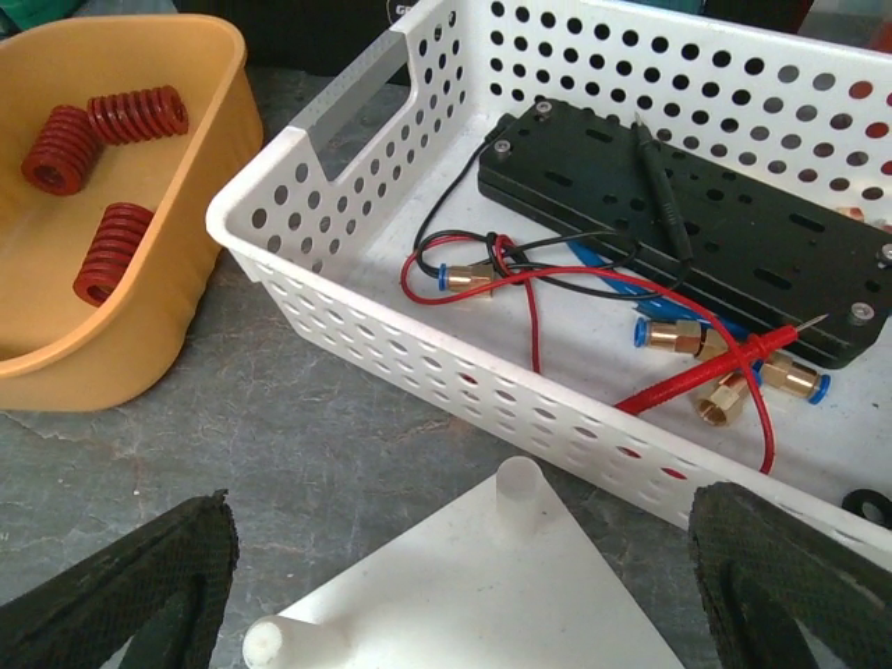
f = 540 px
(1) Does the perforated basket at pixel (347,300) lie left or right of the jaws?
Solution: left
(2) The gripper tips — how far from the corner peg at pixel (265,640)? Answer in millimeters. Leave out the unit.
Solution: 76
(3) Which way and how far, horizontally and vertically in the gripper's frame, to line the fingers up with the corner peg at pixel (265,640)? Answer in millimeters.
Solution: 46 to the left, then 59 down
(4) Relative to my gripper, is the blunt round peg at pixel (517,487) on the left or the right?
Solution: right
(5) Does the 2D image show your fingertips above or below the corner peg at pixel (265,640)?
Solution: above
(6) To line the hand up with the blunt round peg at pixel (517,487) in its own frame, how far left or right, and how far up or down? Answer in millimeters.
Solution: 20 to the right, then 37 down
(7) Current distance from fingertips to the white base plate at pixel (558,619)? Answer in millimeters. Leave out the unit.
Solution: 119
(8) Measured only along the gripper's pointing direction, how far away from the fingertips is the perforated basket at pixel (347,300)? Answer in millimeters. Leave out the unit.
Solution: 94
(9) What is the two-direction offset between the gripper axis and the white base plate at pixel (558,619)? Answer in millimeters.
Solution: 38 to the right, then 100 down
